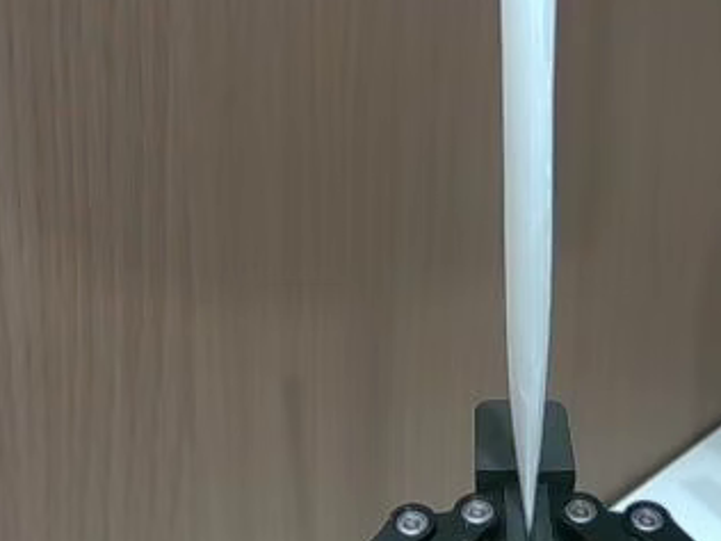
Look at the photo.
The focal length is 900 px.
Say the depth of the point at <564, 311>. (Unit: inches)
About 20.3 in

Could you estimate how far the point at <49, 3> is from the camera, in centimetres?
About 26.9 cm

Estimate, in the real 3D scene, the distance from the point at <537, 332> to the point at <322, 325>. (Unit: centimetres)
About 22.4 cm

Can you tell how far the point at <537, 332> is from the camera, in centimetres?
About 15.3 cm

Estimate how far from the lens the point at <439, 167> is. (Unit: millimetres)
About 408 mm

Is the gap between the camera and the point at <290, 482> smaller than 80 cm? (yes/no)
Yes

